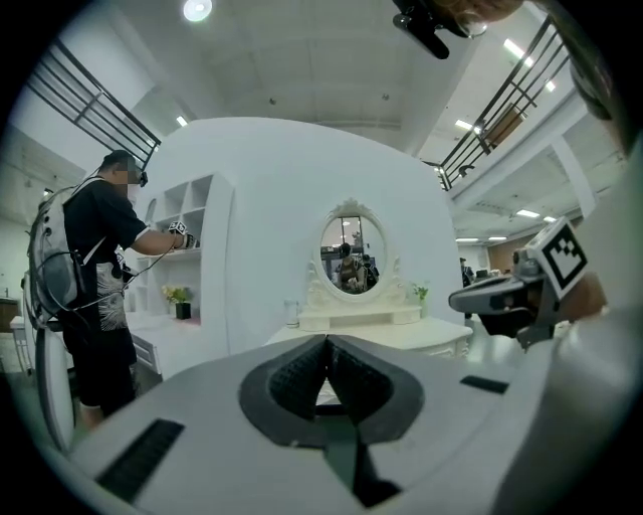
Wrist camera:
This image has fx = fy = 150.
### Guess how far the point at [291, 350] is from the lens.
0.080 m

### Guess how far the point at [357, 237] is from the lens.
1.051 m

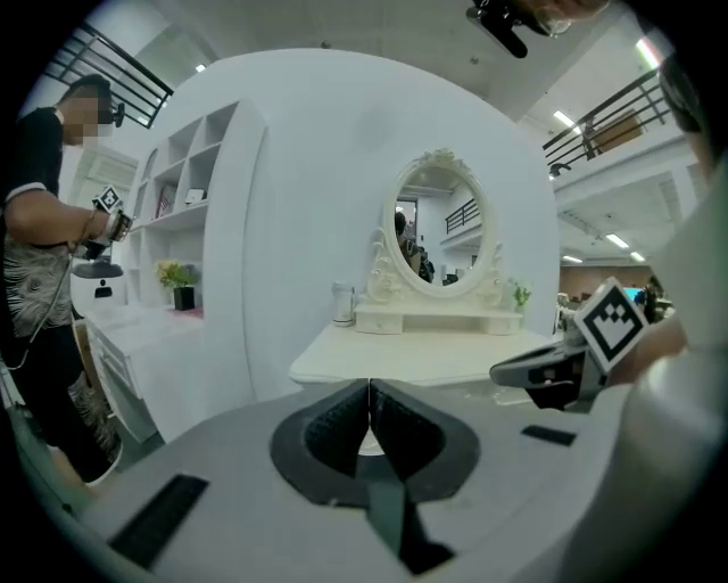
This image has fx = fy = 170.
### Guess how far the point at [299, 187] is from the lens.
0.735 m

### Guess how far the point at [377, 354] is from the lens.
0.453 m

